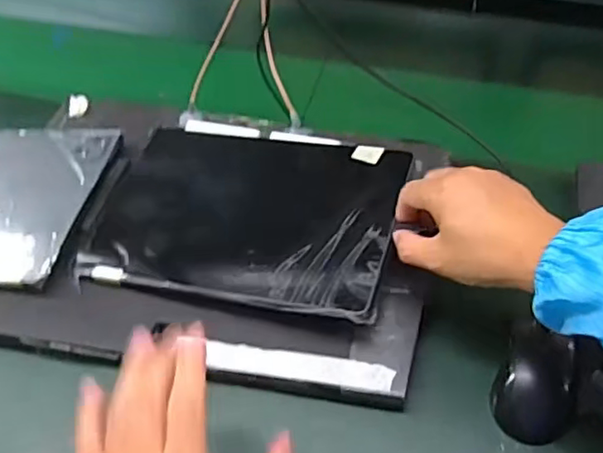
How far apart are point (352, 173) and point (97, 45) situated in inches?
16.38

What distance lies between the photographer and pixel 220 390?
1.580ft

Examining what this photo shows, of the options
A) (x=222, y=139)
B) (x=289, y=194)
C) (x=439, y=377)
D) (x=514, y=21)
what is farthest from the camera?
(x=514, y=21)

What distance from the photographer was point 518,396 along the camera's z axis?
0.442 m

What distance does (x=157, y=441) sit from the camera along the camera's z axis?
350 mm

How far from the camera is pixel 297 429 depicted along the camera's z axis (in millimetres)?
470

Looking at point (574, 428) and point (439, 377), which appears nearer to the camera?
point (574, 428)

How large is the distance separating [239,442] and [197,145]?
0.274 metres

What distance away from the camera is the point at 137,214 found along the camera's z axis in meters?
0.559

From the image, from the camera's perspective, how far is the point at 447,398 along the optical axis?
1.540 ft

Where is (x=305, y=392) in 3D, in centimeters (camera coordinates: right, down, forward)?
(0.5, 12.8, 47.5)

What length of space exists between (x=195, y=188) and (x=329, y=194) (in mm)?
119

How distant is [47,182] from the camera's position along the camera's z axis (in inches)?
23.47

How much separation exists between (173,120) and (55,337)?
24.3 centimetres

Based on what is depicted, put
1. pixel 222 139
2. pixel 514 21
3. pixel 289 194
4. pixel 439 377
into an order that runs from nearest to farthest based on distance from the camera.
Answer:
pixel 439 377, pixel 289 194, pixel 222 139, pixel 514 21

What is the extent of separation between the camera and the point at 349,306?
1.486 ft

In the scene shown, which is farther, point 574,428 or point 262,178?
point 262,178

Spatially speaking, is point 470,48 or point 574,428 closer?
point 574,428

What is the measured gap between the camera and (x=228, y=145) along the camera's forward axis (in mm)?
593

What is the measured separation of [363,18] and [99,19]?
465mm

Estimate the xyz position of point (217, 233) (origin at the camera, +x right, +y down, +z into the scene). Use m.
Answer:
(-0.065, 0.006, 0.528)

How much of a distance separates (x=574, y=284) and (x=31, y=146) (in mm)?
514

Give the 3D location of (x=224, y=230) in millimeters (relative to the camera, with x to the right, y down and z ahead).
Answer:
(-60, 4, 530)
